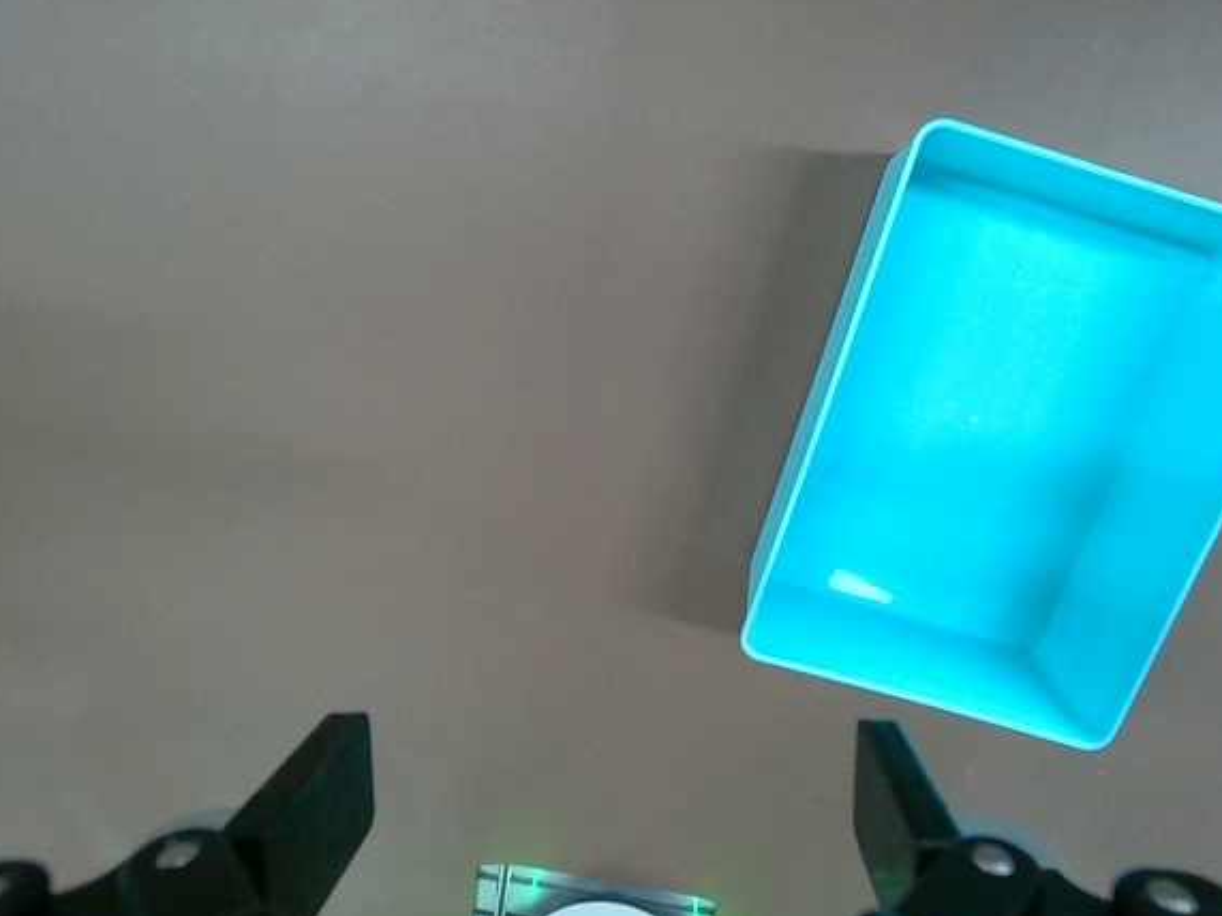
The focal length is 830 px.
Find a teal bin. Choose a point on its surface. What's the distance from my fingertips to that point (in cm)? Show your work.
Where the fingertips would meet: pixel (620, 737), depth ≈ 16.4 cm
Teal bin: pixel (1066, 352), depth ≈ 54.1 cm
Forward = object depth - fingertip depth = 54.1 - 16.4 = 37.7 cm
Right of the fingertips ≈ 26.8 cm
Down from the fingertips ≈ -11.5 cm
Distance = √(forward² + right² + down²) = √(37.7² + 26.8² + (-11.5)²) = 47.7 cm
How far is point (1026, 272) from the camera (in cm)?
52.9
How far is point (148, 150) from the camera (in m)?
0.530
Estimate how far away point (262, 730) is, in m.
0.644
